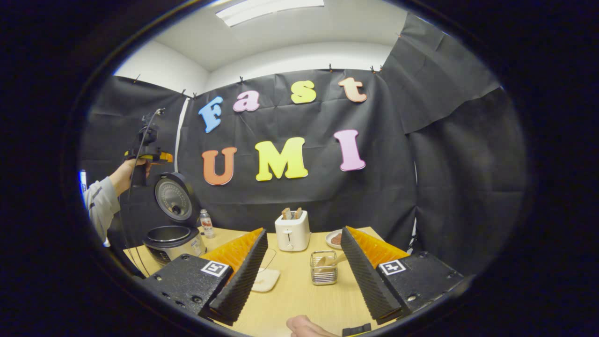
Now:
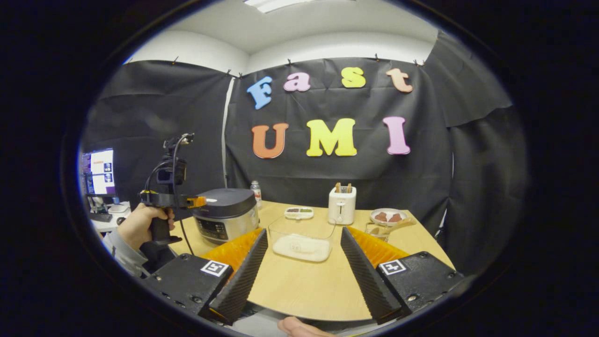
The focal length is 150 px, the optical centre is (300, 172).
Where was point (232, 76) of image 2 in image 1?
[186, 97]
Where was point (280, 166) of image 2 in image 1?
[230, 192]
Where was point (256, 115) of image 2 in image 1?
[206, 139]
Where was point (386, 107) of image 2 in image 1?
[337, 121]
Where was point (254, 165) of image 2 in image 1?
[206, 193]
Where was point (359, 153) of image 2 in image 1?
[310, 173]
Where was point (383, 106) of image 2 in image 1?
[334, 120]
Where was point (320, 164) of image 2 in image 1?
[271, 188]
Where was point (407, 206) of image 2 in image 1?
[369, 222]
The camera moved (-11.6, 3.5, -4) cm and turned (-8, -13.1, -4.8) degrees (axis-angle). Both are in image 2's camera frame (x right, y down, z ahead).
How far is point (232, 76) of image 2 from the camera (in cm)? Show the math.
Same point in image 1: (186, 97)
Lens distortion: too large to triangulate
Depth ≈ 114.4 cm
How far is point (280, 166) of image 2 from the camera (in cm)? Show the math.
Same point in image 1: (230, 192)
Lens distortion: too large to triangulate
Depth ≈ 111.6 cm
